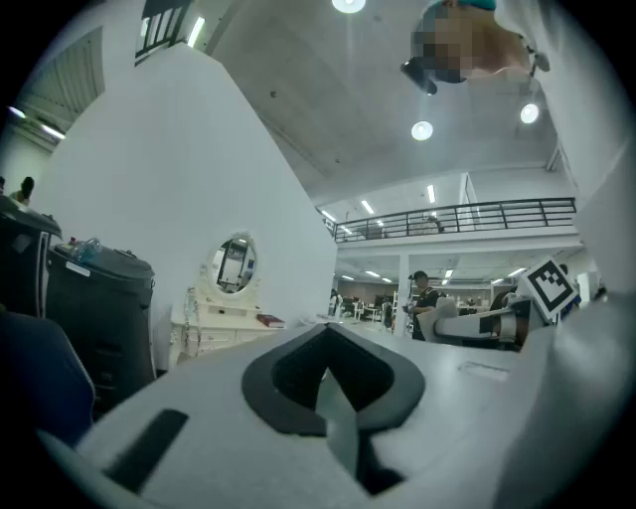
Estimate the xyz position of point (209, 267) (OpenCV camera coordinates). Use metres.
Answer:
(-1.001, 0.133, 1.162)

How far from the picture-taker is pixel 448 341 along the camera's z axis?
143 millimetres

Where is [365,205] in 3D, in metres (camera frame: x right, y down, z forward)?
(1.690, -1.823, 5.422)

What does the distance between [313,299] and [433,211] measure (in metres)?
3.972

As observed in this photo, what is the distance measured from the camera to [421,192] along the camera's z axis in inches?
183.48

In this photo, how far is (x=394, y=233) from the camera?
3.951 metres

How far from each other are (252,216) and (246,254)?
0.424 m

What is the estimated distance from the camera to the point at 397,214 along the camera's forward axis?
392.8cm

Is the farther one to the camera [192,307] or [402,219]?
[402,219]

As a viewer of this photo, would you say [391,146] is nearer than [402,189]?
Yes

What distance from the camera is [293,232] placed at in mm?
1954

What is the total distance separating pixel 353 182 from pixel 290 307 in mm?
4823

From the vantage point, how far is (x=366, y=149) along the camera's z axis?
389.9 centimetres

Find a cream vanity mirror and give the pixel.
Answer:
(234, 265)

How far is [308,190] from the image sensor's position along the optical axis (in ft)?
18.877

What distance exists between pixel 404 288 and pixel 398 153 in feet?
12.644

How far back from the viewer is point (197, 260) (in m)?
1.089

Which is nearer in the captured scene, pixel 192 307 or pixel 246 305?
pixel 192 307
